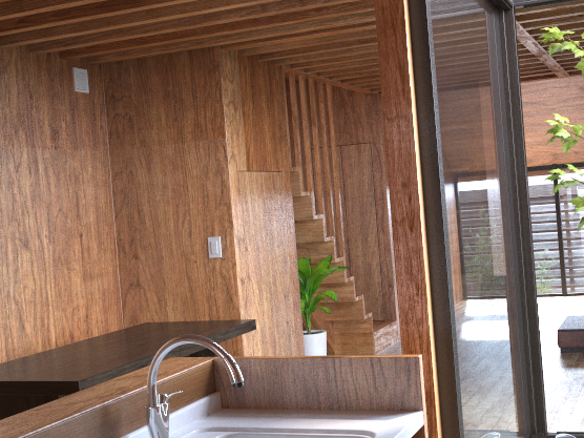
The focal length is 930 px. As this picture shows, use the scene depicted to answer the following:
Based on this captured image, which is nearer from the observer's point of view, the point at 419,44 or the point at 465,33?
the point at 419,44

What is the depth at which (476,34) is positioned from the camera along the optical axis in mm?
4266

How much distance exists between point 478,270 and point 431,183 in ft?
3.20

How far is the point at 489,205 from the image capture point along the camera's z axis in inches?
169

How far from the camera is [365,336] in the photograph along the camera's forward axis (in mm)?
8007

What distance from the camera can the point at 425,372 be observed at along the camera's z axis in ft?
10.00

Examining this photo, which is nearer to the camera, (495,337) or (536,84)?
(495,337)

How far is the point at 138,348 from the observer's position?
4345 millimetres

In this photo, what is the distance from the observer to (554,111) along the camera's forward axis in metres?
10.1

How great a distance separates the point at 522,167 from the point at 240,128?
1762 millimetres

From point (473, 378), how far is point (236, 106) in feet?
8.74

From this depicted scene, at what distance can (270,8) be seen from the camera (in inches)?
183

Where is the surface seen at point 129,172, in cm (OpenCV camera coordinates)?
(-102, -29, 583)

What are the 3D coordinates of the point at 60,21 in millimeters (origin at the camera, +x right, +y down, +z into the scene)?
(-1114, -950, 4453)

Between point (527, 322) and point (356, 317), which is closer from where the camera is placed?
point (527, 322)

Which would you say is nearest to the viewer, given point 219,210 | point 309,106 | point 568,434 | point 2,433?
point 2,433

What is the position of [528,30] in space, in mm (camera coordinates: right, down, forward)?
(1507, -1197, 5951)

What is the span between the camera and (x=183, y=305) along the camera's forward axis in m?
5.73

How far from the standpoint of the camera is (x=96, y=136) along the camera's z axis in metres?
5.75

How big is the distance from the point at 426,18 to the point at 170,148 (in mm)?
2919

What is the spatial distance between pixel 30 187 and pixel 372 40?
2.27 m

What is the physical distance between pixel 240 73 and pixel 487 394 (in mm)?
2754

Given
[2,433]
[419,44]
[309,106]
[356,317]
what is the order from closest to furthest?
[2,433] < [419,44] < [356,317] < [309,106]
